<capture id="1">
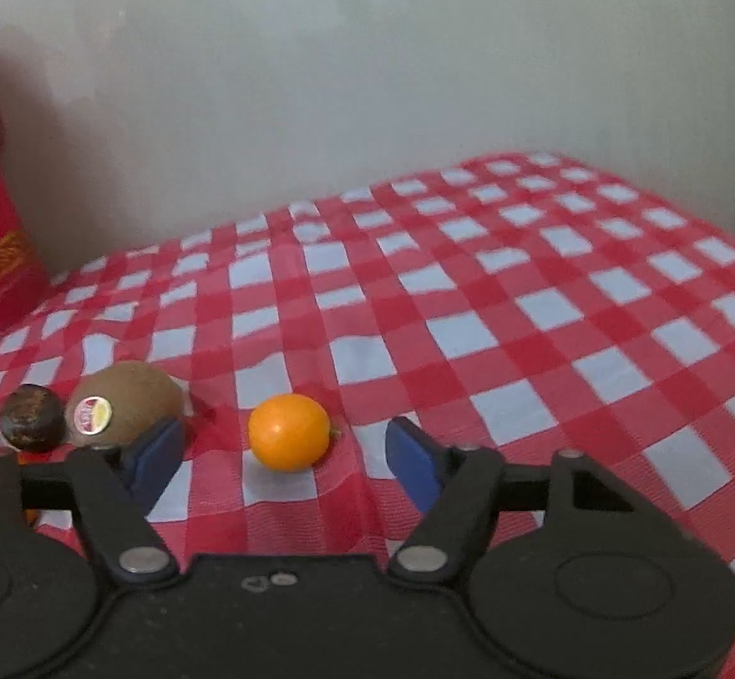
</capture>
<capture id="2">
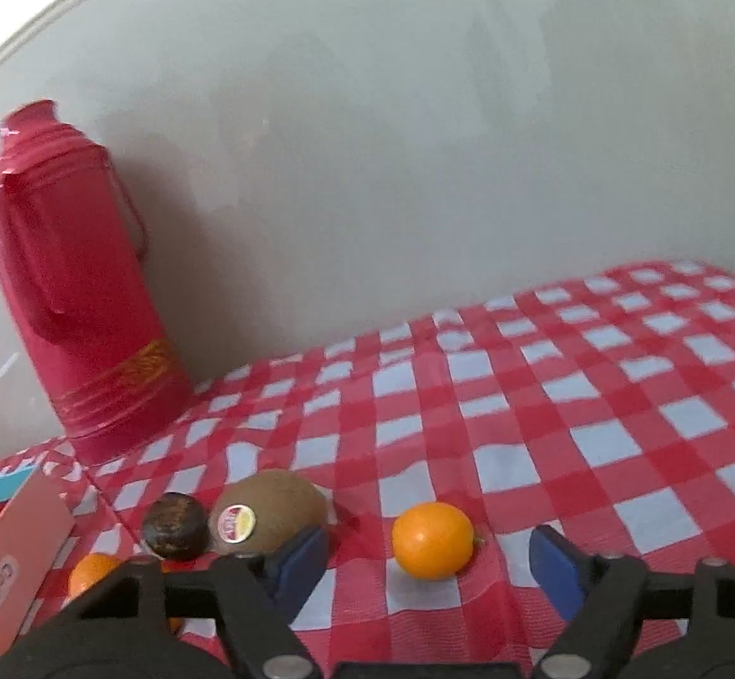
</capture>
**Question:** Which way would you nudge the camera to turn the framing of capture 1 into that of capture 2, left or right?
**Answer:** left

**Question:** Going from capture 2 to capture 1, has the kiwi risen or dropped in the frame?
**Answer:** risen

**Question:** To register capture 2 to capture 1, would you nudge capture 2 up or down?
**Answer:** up

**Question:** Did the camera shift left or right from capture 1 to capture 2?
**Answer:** left

